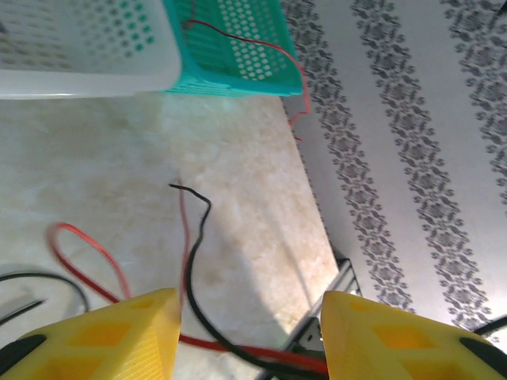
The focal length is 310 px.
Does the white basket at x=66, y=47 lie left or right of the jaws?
left

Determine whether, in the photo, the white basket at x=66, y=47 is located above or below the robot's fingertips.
above

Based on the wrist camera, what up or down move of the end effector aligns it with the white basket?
up 6.7 cm

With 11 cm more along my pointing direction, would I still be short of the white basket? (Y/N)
Y

